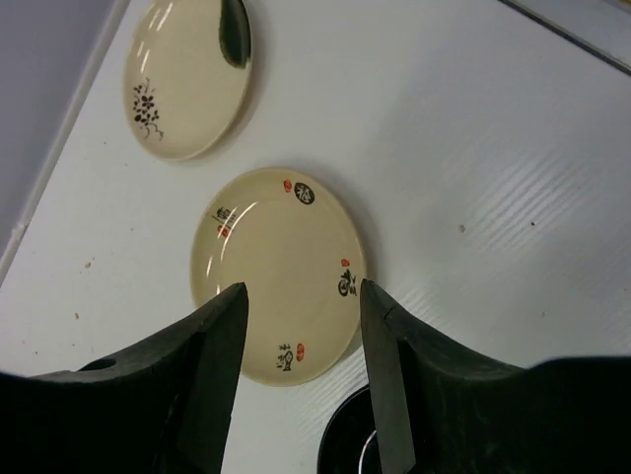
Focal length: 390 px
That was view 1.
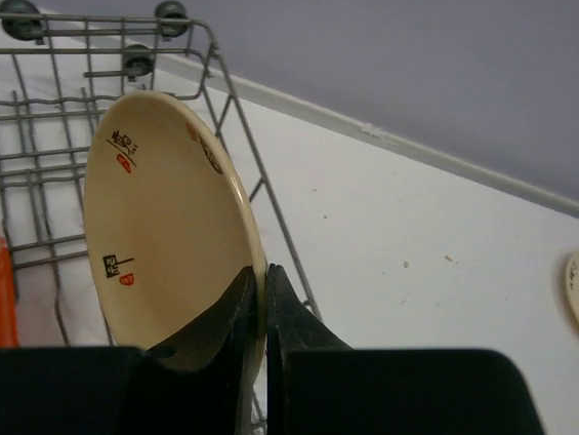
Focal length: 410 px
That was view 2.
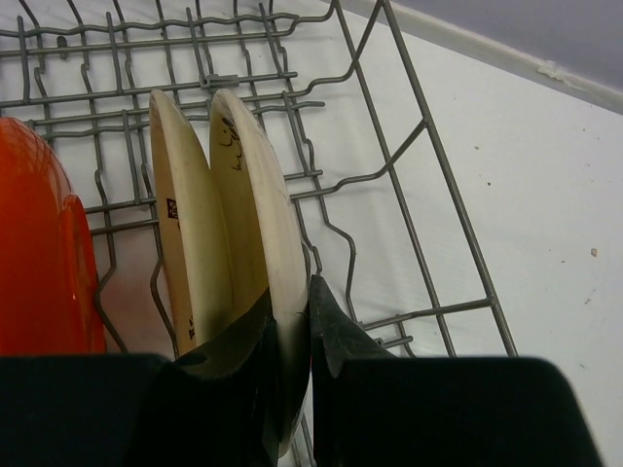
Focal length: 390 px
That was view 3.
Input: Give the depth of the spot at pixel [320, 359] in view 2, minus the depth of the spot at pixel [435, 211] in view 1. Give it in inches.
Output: -7.6 inches.
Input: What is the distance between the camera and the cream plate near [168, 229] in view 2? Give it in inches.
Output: 8.1 inches.
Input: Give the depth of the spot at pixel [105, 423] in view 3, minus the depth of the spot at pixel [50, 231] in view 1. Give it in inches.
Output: -16.4 inches.
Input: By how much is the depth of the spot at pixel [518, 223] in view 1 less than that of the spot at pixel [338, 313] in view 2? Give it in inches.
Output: 7.3 inches.
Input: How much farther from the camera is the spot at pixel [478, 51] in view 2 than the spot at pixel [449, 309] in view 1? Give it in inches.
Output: 7.5 inches.
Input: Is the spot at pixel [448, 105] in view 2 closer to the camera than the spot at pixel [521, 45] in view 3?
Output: No.
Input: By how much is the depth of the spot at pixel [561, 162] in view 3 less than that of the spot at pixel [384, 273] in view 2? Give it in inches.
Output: 3.9 inches.
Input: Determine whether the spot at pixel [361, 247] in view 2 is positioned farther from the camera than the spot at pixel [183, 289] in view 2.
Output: Yes.
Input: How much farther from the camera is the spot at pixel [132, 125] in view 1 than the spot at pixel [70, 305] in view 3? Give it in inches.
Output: 8.7 inches.
